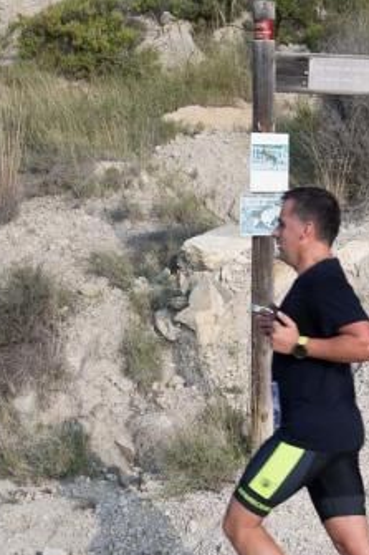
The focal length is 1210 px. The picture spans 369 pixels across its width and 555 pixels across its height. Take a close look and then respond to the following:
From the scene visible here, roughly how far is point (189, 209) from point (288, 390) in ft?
17.1

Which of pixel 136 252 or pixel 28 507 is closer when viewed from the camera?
pixel 28 507

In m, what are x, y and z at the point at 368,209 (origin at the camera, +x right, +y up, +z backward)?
(1.39, 0.51, -9.12)

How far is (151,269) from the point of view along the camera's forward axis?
8.92 meters

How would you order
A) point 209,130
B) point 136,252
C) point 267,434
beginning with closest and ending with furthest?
point 267,434, point 136,252, point 209,130

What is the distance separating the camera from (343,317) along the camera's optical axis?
434 cm

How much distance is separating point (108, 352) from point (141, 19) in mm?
7640

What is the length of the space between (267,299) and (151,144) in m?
4.34

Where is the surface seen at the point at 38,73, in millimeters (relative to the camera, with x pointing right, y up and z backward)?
(-1585, 2222, -13317)

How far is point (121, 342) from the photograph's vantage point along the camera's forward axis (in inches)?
329

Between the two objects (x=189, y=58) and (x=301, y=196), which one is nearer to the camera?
(x=301, y=196)

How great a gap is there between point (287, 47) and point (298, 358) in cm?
1032

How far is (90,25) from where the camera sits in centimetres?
1397

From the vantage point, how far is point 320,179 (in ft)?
31.3

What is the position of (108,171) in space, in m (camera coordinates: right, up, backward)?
(-0.63, 0.89, -10.17)

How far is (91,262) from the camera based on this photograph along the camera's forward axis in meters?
9.09

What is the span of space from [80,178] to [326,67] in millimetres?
3933

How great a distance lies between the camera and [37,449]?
7594 mm

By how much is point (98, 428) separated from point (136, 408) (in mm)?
275

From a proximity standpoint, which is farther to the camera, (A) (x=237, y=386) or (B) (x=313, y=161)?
(B) (x=313, y=161)

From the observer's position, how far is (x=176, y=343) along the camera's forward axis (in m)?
8.18

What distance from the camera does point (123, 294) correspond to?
874 cm

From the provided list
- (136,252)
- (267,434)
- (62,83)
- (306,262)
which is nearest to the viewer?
(306,262)
